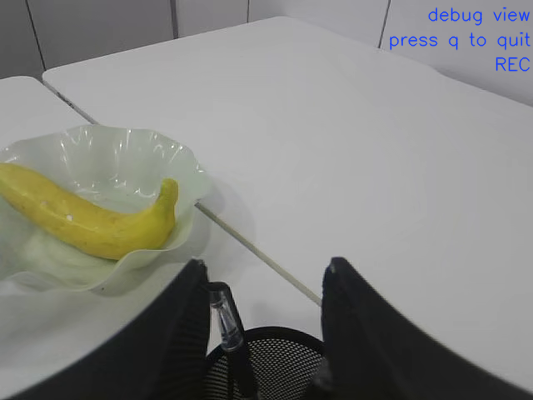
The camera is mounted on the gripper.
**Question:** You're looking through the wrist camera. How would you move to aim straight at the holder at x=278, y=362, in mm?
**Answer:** 8 to the right and 105 down

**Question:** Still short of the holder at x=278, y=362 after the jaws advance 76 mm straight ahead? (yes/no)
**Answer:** No.

